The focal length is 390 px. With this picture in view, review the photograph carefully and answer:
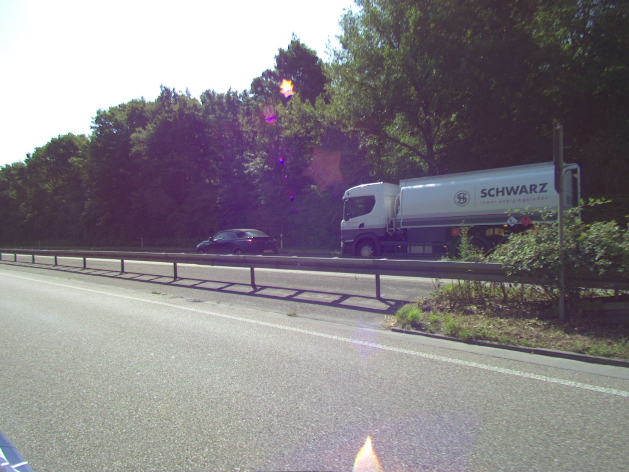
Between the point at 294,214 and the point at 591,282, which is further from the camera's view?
the point at 294,214

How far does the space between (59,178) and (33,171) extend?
4786 millimetres

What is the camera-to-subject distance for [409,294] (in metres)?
8.56

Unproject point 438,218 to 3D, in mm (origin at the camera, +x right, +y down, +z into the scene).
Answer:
(4436, -622, 14234)

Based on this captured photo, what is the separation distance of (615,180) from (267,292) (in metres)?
10.0

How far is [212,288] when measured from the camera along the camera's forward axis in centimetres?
1125

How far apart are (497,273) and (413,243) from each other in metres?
8.20

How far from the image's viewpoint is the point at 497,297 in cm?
699

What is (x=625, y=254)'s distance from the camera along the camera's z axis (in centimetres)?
544

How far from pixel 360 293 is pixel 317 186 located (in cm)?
2271

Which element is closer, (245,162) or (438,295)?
(438,295)

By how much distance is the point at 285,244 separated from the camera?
48.0ft

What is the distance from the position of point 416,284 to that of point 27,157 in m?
84.3

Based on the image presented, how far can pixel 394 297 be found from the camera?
844 centimetres

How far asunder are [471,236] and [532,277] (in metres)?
1.21

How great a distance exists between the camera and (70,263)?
22392 mm

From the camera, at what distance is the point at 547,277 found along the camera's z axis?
5873mm

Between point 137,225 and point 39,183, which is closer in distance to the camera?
point 137,225

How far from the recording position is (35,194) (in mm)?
66915

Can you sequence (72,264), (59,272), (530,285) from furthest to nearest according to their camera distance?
(72,264) > (59,272) > (530,285)

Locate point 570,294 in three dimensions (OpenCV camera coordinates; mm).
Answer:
(4057, 901, 6404)

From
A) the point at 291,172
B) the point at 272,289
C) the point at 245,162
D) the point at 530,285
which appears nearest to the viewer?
the point at 530,285

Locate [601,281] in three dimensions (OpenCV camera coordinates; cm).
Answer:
(402, 63, 567)
